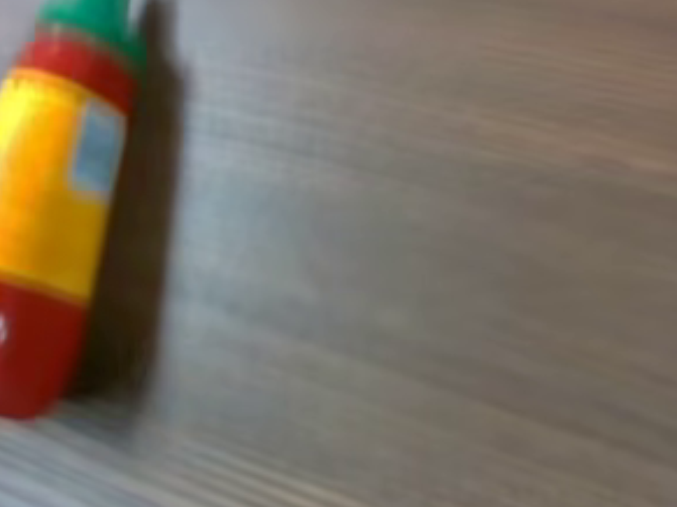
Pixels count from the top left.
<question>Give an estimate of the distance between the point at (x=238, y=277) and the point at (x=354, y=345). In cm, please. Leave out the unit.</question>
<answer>5.3</answer>
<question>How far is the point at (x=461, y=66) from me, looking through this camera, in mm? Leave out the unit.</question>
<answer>275</answer>
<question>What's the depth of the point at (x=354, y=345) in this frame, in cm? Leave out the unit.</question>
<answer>27.0</answer>
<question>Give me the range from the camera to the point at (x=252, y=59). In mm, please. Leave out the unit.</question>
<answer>301</answer>
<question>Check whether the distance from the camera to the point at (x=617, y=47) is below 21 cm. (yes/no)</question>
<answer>no</answer>
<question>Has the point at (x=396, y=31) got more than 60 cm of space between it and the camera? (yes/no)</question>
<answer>no</answer>
